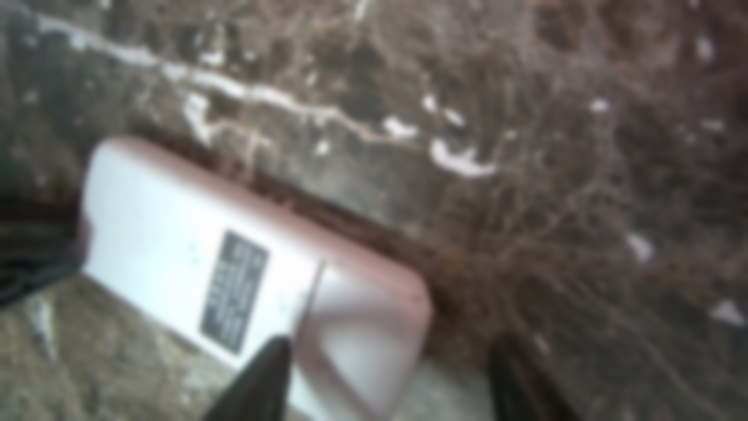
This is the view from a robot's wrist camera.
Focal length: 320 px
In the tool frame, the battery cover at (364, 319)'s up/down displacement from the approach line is 0.8 cm up.
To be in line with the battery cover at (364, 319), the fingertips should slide 0.6 cm to the left.
